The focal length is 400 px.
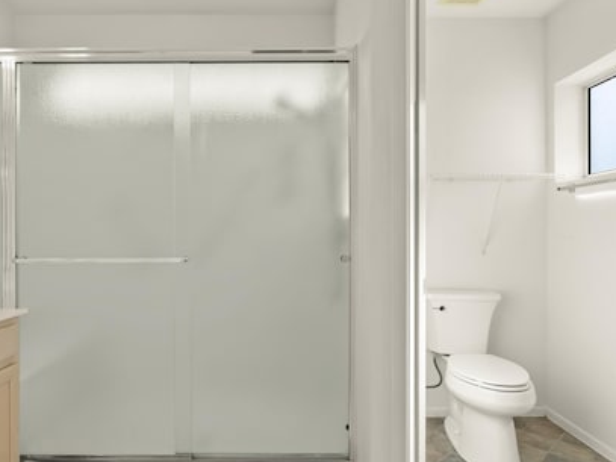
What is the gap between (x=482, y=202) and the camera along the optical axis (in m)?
2.66

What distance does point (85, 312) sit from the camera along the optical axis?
5.94ft

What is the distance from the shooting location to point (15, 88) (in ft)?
5.94

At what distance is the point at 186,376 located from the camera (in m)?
1.82

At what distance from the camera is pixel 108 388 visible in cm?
180

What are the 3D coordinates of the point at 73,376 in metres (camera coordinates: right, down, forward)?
(-1.10, 0.68, 1.79)

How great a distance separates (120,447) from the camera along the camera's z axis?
1.78 meters

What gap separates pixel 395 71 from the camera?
1439 millimetres

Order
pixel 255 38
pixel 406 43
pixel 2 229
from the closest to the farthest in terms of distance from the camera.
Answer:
pixel 406 43 < pixel 2 229 < pixel 255 38

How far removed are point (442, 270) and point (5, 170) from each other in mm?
2458

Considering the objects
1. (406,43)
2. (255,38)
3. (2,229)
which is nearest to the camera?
(406,43)

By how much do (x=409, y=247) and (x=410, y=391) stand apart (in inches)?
19.5

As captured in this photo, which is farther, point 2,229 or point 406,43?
point 2,229

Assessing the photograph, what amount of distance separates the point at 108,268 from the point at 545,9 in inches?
115

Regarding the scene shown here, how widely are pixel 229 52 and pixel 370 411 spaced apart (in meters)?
1.65

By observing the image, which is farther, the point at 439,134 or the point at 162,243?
the point at 439,134

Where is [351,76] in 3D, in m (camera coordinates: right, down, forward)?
(0.19, -0.69, 1.88)

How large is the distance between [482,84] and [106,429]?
2896 mm

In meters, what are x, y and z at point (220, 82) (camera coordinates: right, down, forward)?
(-0.41, -0.68, 1.88)

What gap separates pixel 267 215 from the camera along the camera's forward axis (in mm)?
1865

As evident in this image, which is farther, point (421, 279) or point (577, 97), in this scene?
point (577, 97)

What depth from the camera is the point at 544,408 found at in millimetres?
2612

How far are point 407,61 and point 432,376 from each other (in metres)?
1.96
